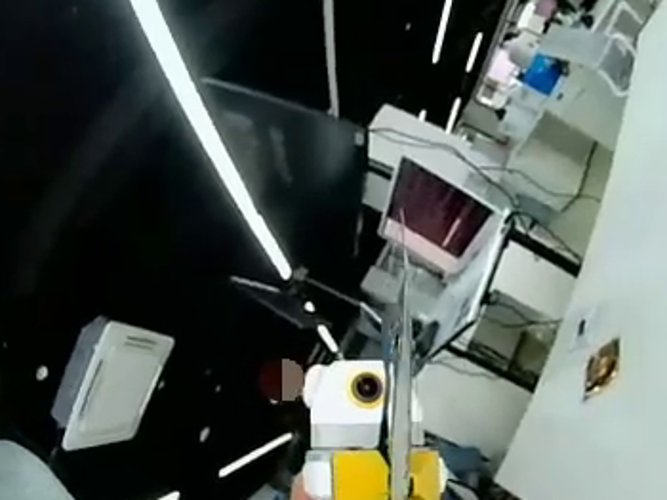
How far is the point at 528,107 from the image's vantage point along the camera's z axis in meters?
2.822

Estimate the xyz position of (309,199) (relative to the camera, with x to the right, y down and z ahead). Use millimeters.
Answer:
(-61, -127, 1004)

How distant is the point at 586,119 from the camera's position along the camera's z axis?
2357 millimetres

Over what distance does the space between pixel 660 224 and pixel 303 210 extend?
2.834 ft

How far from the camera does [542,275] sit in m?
1.829

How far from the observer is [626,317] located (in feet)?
1.112

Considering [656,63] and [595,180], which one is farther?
[595,180]

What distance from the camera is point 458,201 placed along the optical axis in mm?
785

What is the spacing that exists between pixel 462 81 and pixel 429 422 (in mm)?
5238

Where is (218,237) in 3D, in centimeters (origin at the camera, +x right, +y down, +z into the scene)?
(-102.0, -13.1, 347.0)

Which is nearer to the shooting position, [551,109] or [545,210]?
[551,109]

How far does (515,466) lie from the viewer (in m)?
0.412

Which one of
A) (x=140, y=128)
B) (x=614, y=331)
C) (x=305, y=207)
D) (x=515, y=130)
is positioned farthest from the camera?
(x=515, y=130)

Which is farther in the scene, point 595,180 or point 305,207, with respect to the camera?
point 595,180

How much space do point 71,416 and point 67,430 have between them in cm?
11.7

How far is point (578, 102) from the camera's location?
2.270 meters

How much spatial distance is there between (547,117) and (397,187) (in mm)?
3138

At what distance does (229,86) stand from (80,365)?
7.665ft

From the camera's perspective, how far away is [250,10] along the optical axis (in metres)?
2.448

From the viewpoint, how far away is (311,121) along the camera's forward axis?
0.697 metres

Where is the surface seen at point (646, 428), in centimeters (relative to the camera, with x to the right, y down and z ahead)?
(23.9, 13.0, 21.7)

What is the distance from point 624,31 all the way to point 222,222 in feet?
10.902

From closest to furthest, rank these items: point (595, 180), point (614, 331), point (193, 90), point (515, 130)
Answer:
point (614, 331) → point (193, 90) → point (595, 180) → point (515, 130)
